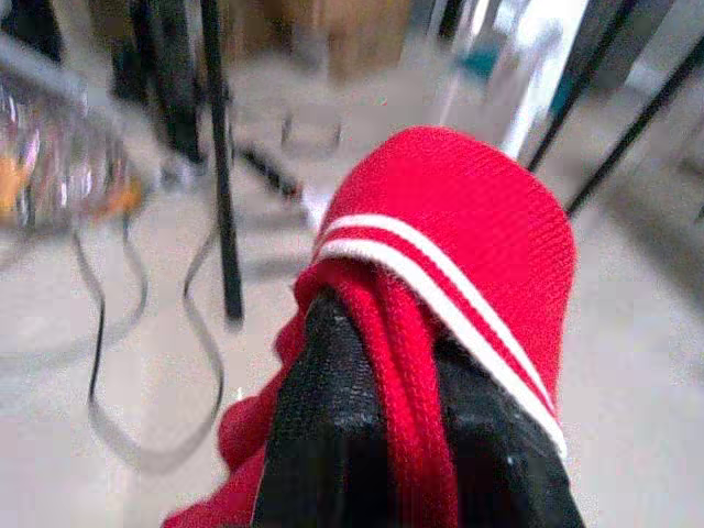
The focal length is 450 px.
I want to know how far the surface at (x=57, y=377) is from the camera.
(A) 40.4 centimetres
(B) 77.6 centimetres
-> B
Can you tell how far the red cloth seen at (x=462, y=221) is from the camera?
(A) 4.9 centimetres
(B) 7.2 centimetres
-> B
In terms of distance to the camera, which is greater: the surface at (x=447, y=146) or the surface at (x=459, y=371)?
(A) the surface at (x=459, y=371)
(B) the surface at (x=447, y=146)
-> B
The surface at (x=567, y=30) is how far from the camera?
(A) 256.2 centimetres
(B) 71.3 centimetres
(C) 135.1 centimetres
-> B
